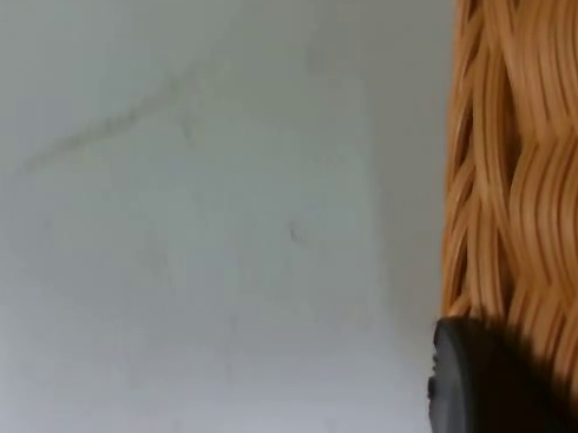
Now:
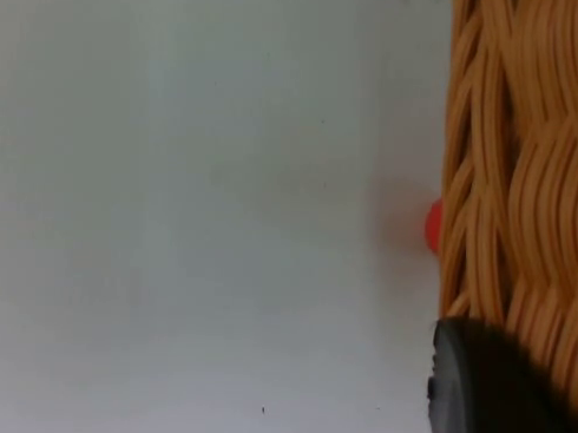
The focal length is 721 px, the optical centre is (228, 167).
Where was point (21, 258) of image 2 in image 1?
out of view
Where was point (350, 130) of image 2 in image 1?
out of view
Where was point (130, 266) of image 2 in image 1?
out of view
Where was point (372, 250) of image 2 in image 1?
out of view
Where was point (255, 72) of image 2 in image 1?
out of view
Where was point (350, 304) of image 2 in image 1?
out of view
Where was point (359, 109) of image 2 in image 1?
out of view
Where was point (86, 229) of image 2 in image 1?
out of view
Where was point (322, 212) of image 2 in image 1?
out of view
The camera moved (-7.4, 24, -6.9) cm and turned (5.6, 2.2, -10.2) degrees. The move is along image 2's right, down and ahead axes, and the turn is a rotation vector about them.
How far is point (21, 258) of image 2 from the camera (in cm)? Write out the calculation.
Same point in image 1: out of view, so can't triangulate
Depth by eye ~ 25.1 cm
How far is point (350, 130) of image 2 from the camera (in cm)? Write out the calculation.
Same point in image 1: out of view, so can't triangulate
Depth by eye ~ 29.5 cm
